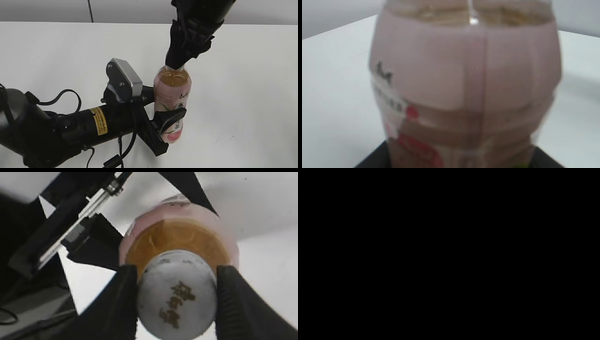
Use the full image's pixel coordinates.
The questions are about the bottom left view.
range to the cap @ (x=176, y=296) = 10 cm
